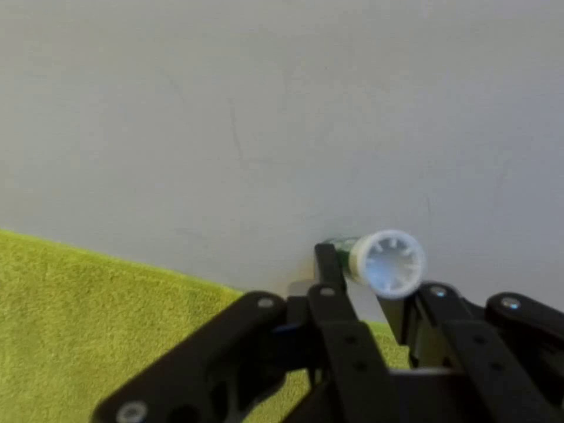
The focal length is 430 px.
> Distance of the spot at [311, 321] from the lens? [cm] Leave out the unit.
11.6
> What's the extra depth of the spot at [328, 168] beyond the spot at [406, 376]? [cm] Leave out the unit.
12.8
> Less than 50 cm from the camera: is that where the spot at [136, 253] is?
Yes.
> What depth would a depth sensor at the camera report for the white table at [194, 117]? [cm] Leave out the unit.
21.4
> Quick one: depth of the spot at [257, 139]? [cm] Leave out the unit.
21.8
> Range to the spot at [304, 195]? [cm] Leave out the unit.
23.0
